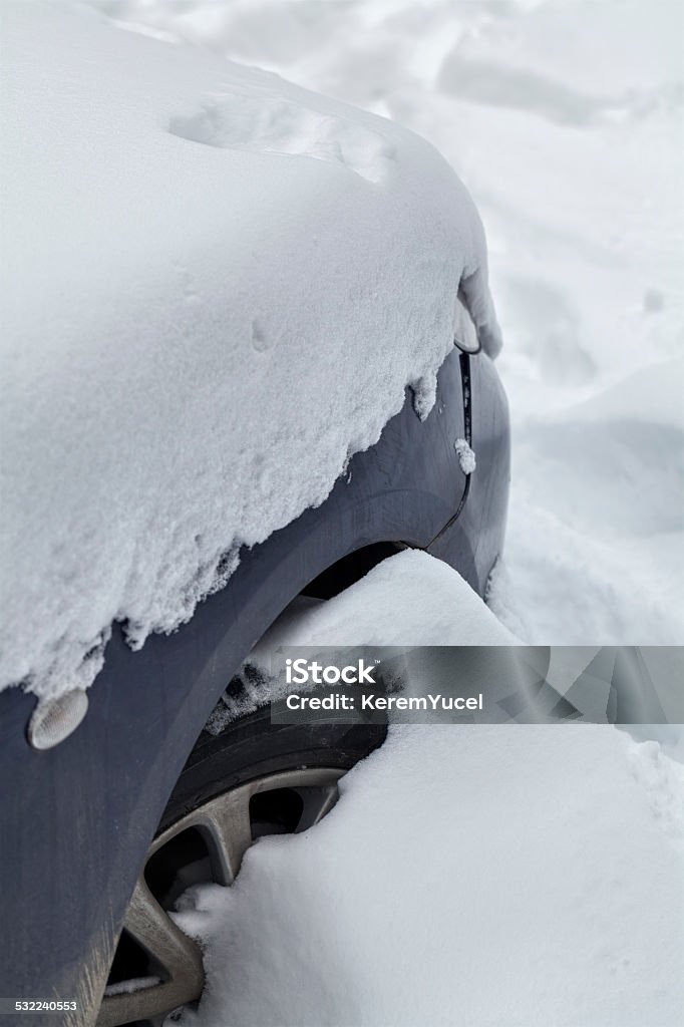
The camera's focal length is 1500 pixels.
| the black tire range from camera | 1.92 m. |
| camera-to-wheel spoke at <228, 831> distance | 1.94 m. |
| d(the wheel spoke at <228, 831>, the black tire at <264, 756>) | 0.11 m. |
